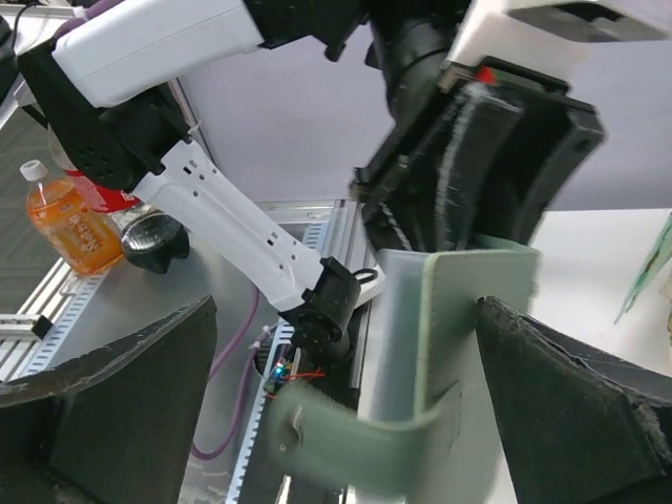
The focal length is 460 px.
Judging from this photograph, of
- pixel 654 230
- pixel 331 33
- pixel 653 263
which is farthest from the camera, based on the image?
pixel 654 230

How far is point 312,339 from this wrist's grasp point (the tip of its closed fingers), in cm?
36.7

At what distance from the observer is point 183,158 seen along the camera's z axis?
0.414 meters

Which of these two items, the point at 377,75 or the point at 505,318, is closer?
the point at 505,318

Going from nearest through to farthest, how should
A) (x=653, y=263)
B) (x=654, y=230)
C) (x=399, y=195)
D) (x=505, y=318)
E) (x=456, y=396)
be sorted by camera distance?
1. (x=505, y=318)
2. (x=456, y=396)
3. (x=399, y=195)
4. (x=653, y=263)
5. (x=654, y=230)

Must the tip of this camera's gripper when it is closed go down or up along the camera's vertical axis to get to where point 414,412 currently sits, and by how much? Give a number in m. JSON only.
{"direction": "down", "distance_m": 0.030}

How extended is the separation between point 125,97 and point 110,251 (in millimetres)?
500

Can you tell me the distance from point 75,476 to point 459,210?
0.524 feet

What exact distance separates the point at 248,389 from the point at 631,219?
1.982 ft

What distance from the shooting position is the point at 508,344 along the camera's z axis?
0.117 meters

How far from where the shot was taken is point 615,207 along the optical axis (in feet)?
2.354

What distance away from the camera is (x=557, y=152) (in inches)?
7.48

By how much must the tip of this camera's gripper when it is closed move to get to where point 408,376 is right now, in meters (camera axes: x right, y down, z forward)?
(0.020, 0.022, -0.006)

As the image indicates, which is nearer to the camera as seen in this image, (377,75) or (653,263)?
(653,263)

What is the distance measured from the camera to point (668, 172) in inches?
26.02

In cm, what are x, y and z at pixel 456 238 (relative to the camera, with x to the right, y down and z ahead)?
(5.2, -0.6, 19.4)

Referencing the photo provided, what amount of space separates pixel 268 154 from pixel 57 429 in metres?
0.739

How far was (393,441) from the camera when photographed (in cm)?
12.3

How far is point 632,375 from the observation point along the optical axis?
0.081 m

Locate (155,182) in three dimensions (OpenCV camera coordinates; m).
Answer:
(-0.159, -0.062, 0.405)

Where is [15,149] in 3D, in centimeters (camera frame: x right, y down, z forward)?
(-211.3, -67.5, 303.4)

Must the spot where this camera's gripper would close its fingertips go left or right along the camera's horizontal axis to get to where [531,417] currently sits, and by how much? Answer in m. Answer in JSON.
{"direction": "right", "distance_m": 0.042}

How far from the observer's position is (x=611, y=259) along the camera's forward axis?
0.620m

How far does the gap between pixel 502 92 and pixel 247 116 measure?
61.8 cm

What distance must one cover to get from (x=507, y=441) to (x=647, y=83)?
0.645 meters

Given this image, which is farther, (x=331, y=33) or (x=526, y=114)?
(x=331, y=33)

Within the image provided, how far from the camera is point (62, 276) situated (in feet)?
2.640
